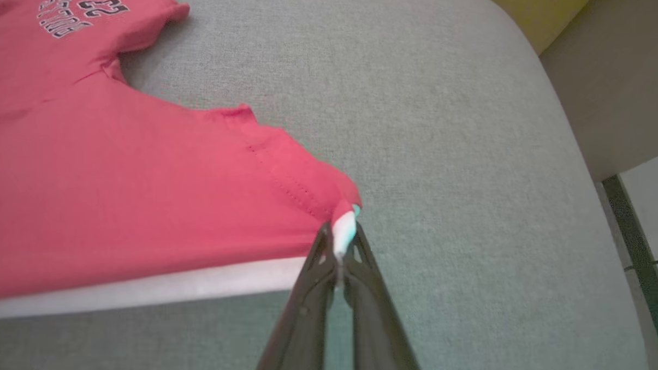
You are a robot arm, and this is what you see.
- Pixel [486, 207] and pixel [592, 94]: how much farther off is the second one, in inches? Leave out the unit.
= 9.8
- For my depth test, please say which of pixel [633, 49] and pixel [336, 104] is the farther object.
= pixel [633, 49]
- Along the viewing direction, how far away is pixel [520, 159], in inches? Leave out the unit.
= 8.6
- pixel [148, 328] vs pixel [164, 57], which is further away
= pixel [164, 57]
